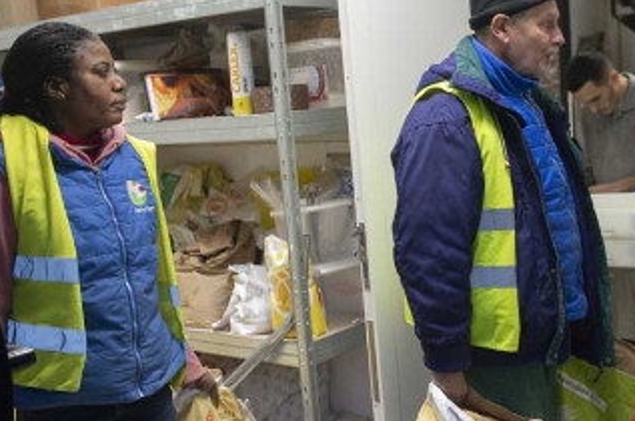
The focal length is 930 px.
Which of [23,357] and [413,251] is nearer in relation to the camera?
[23,357]

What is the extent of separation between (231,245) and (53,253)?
4.31ft

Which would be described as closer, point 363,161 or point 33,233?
point 33,233

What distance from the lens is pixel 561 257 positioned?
2143mm

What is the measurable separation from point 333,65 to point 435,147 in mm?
915

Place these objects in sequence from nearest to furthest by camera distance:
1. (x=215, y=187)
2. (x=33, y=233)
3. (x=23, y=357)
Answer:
(x=23, y=357), (x=33, y=233), (x=215, y=187)

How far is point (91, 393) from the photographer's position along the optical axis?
204 centimetres

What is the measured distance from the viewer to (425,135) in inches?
82.8

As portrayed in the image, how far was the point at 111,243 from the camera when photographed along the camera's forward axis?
6.80 ft

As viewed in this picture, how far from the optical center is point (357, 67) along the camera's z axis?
8.43 ft

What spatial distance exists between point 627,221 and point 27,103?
182 centimetres

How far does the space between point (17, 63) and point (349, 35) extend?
2.86 feet

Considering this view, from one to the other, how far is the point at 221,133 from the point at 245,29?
0.55m

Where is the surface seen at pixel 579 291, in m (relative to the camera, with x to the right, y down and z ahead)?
(0.63, 0.19, 2.17)

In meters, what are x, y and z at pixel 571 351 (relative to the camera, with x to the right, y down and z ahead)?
(0.63, 0.35, 2.26)

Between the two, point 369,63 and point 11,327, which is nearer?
point 11,327

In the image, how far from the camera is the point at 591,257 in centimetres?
222

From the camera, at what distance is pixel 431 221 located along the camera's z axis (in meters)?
2.05

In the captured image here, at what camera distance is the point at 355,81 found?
2.57m

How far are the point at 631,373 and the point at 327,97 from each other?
1258 millimetres

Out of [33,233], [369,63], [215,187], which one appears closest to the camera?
[33,233]

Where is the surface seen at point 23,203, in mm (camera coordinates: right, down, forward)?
(-589, -11, 1978)

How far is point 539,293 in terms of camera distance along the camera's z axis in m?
2.07
